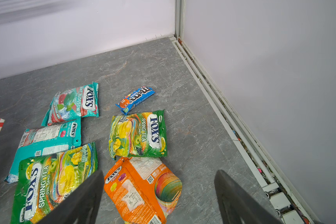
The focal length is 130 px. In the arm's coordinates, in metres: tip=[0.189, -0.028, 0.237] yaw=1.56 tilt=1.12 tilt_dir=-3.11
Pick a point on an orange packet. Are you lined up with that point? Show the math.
Orange packet: pixel (141, 190)
Where the gripper would land if it went straight down: (166, 196)
Error right in the picture: about -0.047 m
Error up in the picture: about 0.009 m
Picture right, in the arm's axes = (cos(yaw), sin(yaw)) = (cos(1.56), sin(1.56)) = (0.011, 1.000)
Picture up, in the arm's axes = (-sin(yaw), cos(yaw)) = (-1.000, 0.011)
Move = error right * picture right + error up * picture up = -0.047 * (0.011, 1.000) + 0.009 * (-1.000, 0.011) = (-0.010, -0.047) m
Target = tip + move = (0.189, -0.028) + (-0.010, -0.047) = (0.179, -0.075) m
Distance to move = sqrt((-0.010)^2 + (-0.047)^2) = 0.048 m
Lined up (within 0.02 m)? 0.048 >= 0.02, so no
